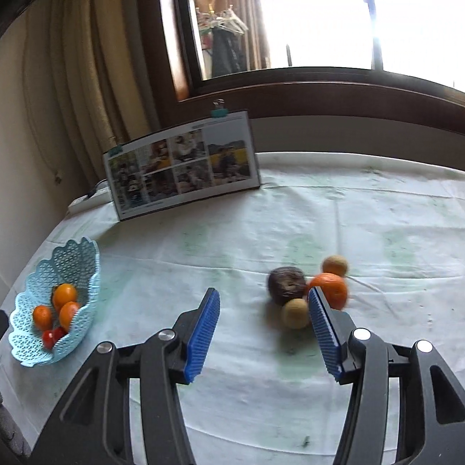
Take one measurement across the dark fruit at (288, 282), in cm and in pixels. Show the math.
Real span ≈ 3.8 cm
Opposite edges: (268, 291), (304, 276)
Apparent span = √((304 − 268)² + (291 − 276)²) = 39 px
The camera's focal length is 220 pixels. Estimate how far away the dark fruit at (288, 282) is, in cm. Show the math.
Distance = focal length × real span / apparent span = 220 × 3.8 / 39 = 21.4 cm
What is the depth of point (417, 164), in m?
0.378
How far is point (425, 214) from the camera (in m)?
0.280
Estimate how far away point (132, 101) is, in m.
0.589
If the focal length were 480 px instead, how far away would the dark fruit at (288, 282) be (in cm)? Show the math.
Distance = focal length × real span / apparent span = 480 × 3.8 / 39 = 46.8 cm
